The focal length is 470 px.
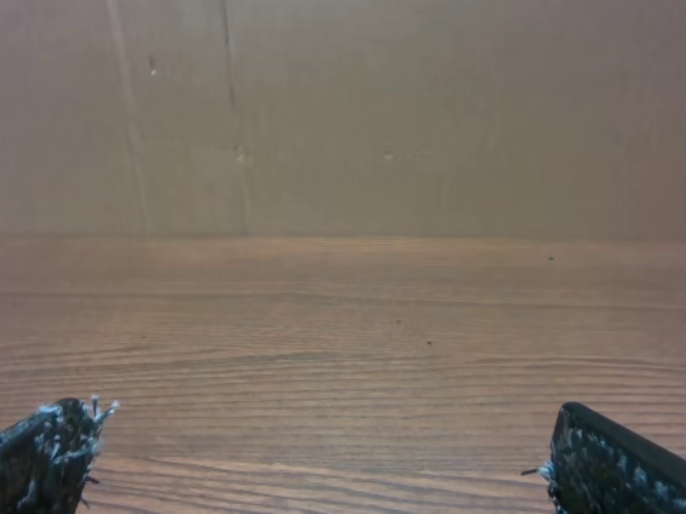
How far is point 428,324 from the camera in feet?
1.45

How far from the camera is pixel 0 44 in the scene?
0.56 m

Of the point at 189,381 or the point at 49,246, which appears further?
the point at 49,246

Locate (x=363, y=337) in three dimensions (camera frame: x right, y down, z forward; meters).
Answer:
(0.019, 0.074, 0.427)

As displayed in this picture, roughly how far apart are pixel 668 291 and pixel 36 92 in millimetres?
780

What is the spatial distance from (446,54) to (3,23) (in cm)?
53.9

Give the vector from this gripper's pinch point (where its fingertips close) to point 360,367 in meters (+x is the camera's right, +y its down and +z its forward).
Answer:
(0.018, 0.058, 0.294)

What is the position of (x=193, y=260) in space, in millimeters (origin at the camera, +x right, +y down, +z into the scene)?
(-188, 4, 577)

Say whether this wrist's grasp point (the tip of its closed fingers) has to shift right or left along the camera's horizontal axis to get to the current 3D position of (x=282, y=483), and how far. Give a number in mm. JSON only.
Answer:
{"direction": "left", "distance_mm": 35}

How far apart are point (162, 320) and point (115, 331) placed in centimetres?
4.4

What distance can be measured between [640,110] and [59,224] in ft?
2.55

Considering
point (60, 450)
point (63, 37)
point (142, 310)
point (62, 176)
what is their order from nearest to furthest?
point (60, 450)
point (142, 310)
point (63, 37)
point (62, 176)

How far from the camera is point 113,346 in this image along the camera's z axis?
1.379ft

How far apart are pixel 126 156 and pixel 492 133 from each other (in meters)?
0.47

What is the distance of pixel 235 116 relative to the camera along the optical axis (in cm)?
57.9

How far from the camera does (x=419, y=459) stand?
306 millimetres

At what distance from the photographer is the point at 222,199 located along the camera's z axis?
0.63m

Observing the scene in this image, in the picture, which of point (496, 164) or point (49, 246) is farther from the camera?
point (49, 246)

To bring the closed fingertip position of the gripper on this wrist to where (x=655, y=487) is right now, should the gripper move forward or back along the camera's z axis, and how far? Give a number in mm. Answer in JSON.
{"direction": "back", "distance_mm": 26}

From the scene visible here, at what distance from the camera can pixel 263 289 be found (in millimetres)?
510

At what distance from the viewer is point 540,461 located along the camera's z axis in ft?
0.99

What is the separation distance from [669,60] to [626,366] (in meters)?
0.36

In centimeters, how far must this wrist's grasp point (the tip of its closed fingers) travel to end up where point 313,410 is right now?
26.5

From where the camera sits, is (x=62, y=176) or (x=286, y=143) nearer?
(x=286, y=143)

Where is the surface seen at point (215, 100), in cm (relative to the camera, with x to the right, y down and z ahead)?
(-16.0, -19.5, 57.3)

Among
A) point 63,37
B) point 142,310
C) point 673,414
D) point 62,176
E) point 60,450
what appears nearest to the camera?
point 60,450

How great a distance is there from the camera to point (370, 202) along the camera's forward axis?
61.3 cm
